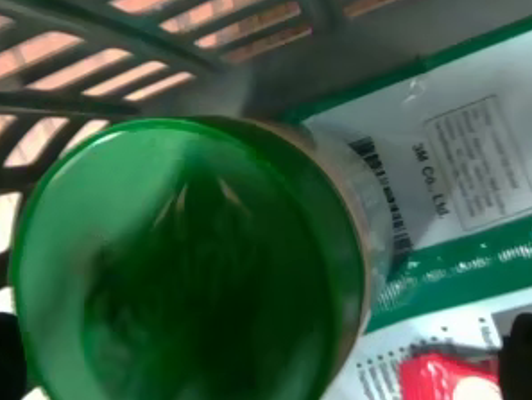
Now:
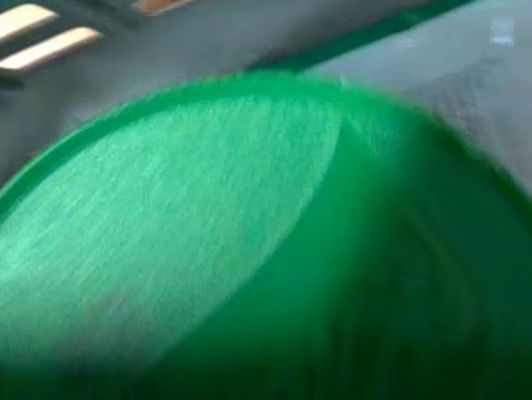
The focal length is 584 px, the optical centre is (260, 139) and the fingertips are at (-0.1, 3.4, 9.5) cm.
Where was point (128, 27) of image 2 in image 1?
[214, 72]
